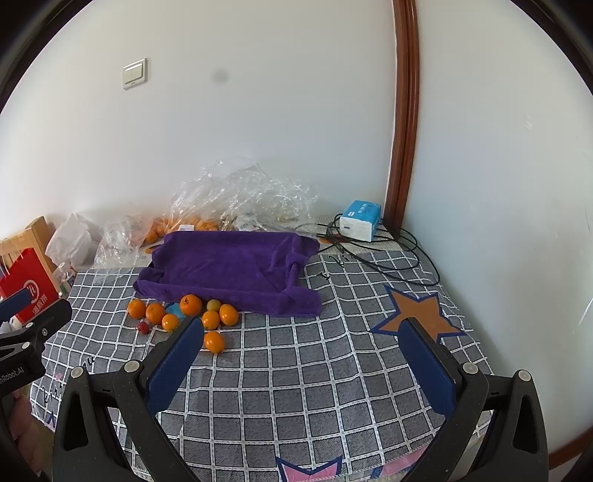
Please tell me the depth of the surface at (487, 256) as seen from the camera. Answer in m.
Maybe 0.351 m.
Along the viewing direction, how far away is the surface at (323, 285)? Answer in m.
0.433 m, roughly.
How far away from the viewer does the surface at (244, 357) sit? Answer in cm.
About 31.0 cm from the camera.
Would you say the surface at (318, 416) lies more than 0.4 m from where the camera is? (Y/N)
N
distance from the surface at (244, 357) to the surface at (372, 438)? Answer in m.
The distance is about 0.216 m.
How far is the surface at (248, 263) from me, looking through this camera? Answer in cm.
It's roughly 48.8 cm from the lens.
